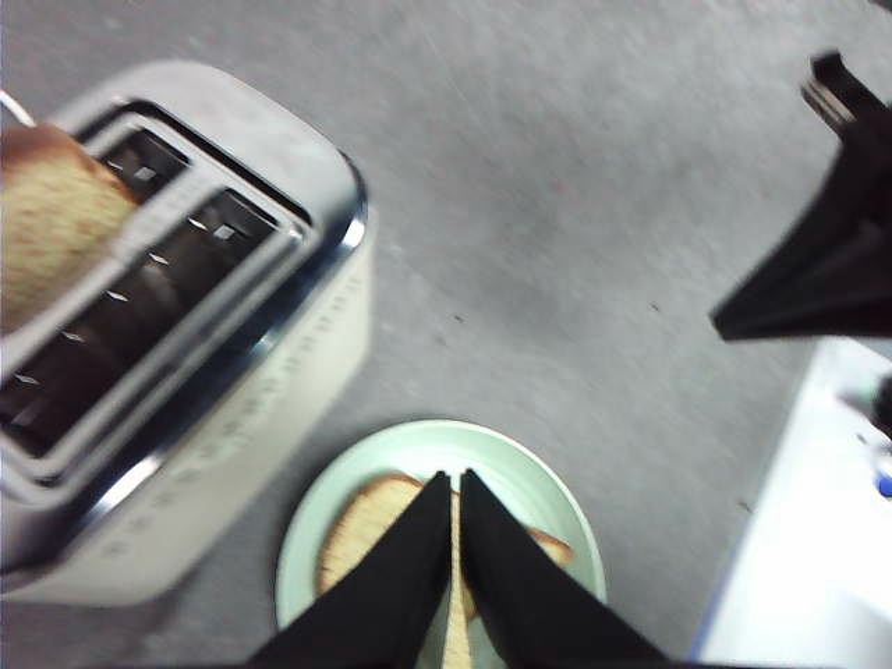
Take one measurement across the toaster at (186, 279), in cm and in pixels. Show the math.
Real size: about 28.6 cm
Edges: (186, 62), (186, 572)
Apparent size = 572 - 62 = 510 px
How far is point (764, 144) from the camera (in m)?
0.626
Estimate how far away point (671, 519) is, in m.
0.457
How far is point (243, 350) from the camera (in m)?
0.271
